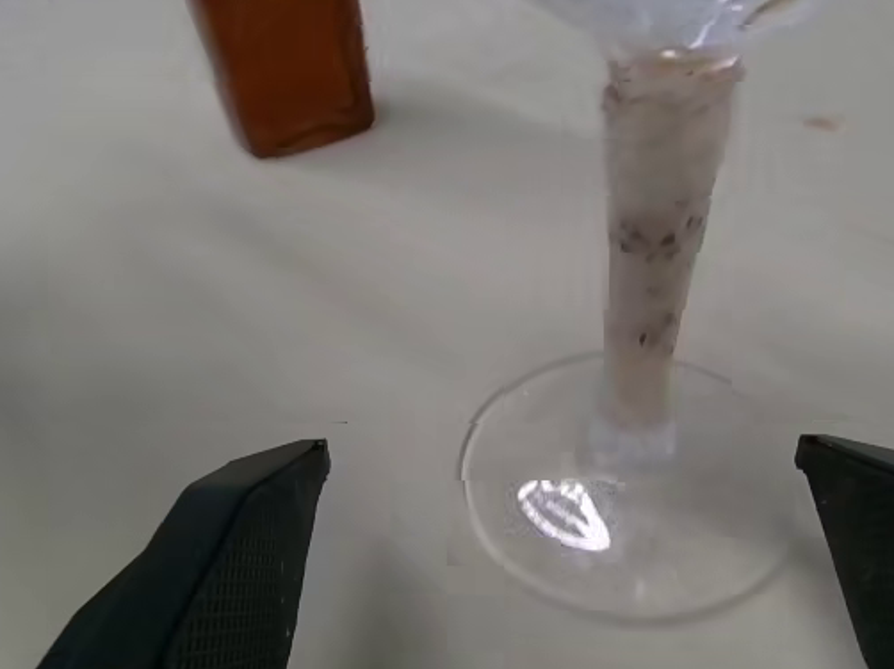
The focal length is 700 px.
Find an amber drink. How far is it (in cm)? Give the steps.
Pixel: (282, 57)
Edges: (211, 65), (364, 42)
Apparent span = sqrt((364 - 211)^2 + (65 - 42)^2) = 155 px
Actual span ≈ 5.6 cm
Distance = focal length * actual span / apparent span = 700 * 5.6 / 155 = 25.3 cm
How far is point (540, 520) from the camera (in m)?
0.133
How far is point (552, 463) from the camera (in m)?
0.143
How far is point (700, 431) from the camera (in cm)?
14.5
